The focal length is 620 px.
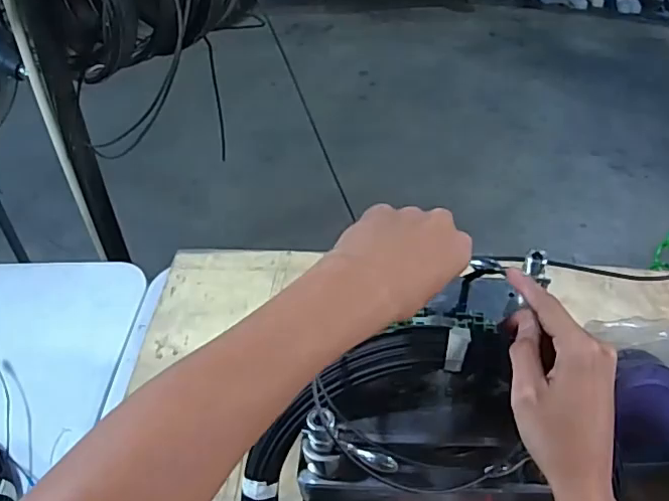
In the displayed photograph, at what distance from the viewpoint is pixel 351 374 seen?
43.4cm

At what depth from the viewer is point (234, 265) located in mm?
989

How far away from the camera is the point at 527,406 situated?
0.373m

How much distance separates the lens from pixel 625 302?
0.873m

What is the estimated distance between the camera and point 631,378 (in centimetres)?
61.7

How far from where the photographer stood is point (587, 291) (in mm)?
894

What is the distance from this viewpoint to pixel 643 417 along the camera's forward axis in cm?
61.2

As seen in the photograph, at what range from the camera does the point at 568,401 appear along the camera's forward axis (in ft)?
1.182

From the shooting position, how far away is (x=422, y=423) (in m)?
0.454
